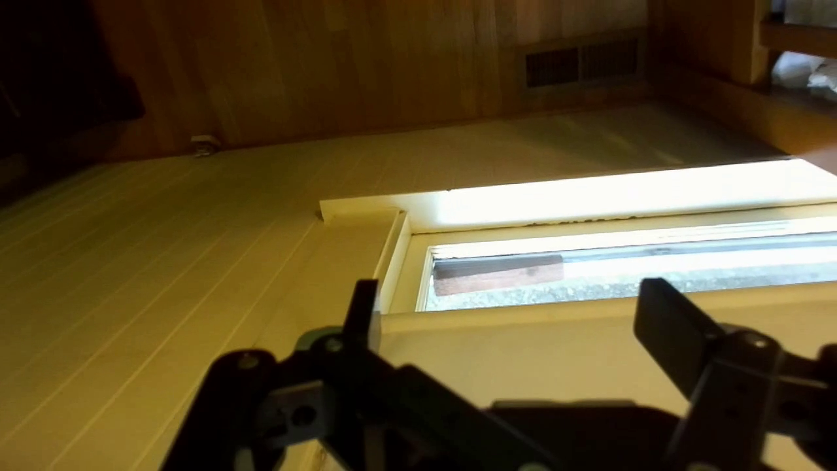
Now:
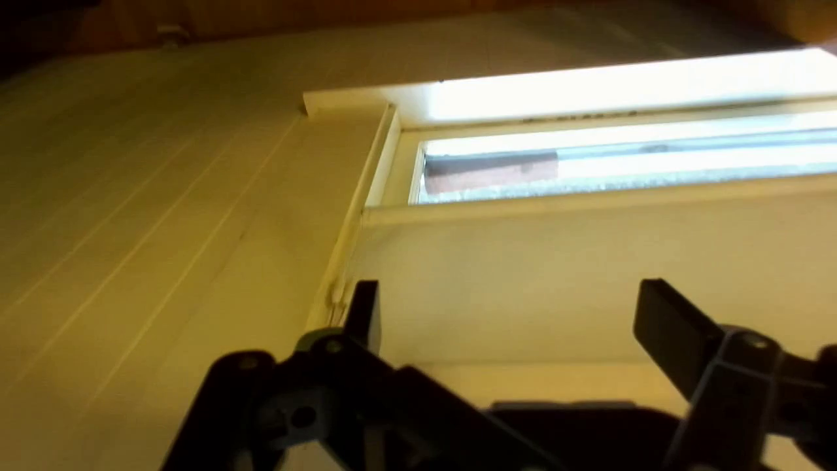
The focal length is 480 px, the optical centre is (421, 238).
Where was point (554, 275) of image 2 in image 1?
[558, 388]
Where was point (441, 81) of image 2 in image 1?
[448, 190]
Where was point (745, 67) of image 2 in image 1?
[737, 176]
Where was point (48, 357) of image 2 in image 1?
[57, 470]
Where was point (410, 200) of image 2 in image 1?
[418, 305]
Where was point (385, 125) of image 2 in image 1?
[396, 231]
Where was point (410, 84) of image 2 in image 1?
[420, 192]
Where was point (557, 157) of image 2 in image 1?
[562, 259]
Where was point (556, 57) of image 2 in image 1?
[557, 165]
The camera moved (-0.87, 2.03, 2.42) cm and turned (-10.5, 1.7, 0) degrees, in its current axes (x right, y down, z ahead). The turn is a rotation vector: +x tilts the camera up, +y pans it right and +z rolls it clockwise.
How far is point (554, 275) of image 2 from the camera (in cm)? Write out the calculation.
Match in image 1: (558, 388)
Lens distortion: small
Corrected for the turn = (558, 388) rotated by (10.5, -1.7, 0) degrees = (538, 295)
Parallax in y = 295 - 275 = 20 px
Pixels from centre = 295 - 238 = 57 px
Depth = (focal length * move down - pixels from centre * move ahead) / parallax = (480 * 2.03 - 57 * 2.42) / 20 = (974.4 - 137.94) / 20 = 836.46 / 20 = 41.8 cm
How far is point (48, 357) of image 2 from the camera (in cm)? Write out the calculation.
Match in image 1: (57, 470)
Lens distortion: small
Corrected for the turn = (57, 470) rotated by (10.5, -1.7, 0) degrees = (60, 373)
Parallax in y = 373 - 357 = 16 px
Pixels from centre = 373 - 238 = 135 px
Depth = (focal length * move down - pixels from centre * move ahead) / parallax = (480 * 2.03 - 135 * 2.42) / 16 = (974.4 - 326.7) / 16 = 647.7 / 16 = 40.5 cm
